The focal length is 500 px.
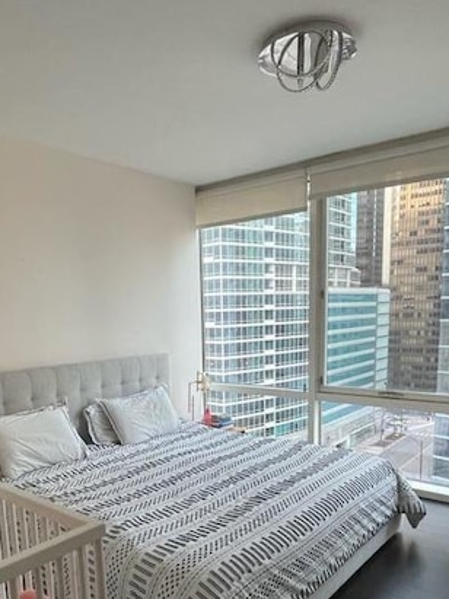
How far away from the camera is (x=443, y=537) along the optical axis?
9.82ft

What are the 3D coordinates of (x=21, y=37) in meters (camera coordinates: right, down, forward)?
(-0.84, -1.03, 2.26)

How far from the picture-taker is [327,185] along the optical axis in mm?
4164

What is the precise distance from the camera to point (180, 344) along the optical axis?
4.63 metres

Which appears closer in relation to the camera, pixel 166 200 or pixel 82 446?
pixel 82 446

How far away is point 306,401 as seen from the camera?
4.30m

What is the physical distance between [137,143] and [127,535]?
2.64 meters

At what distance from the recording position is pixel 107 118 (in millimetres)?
3169

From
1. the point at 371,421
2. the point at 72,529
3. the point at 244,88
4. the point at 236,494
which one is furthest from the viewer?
the point at 371,421

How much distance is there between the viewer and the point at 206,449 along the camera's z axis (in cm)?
316

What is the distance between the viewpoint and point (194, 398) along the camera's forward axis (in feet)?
15.7

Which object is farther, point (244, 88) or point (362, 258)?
point (362, 258)

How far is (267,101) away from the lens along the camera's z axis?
3.06m

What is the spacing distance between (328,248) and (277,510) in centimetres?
254

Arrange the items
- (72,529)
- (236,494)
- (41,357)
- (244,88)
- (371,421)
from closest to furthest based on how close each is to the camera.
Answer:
1. (72,529)
2. (236,494)
3. (244,88)
4. (41,357)
5. (371,421)

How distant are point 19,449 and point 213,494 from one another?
1.22 metres

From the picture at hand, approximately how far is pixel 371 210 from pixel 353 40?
6.01 ft

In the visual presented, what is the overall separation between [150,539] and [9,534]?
563 mm

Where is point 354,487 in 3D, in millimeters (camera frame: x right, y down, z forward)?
(684, 1010, 2550)

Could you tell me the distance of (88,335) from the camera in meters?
3.78

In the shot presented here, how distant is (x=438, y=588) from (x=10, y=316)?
2.97 m

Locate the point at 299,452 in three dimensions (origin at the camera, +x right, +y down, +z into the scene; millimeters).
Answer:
(466, 986, 3059)
